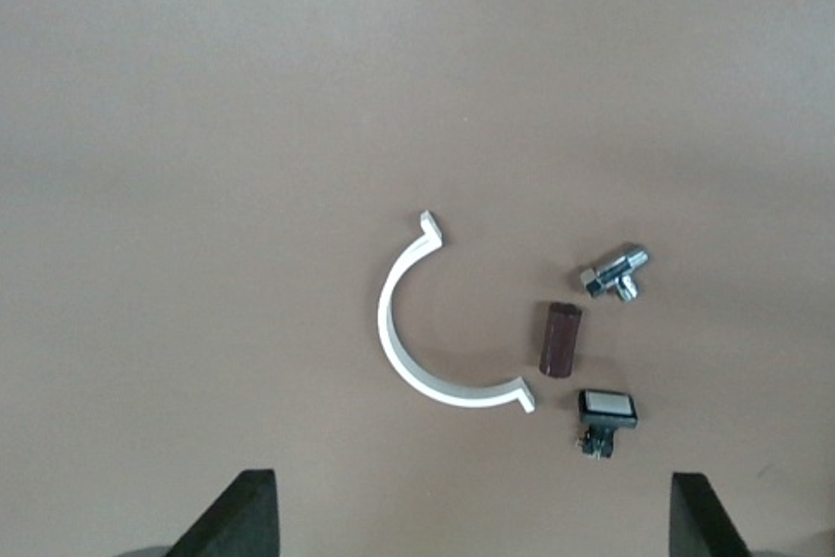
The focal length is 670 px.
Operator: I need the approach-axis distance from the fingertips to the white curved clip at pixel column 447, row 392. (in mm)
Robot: 422 millimetres
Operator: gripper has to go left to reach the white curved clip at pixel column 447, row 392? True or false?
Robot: True
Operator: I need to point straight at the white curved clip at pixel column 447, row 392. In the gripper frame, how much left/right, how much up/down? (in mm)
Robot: 51 millimetres left, then 95 millimetres down
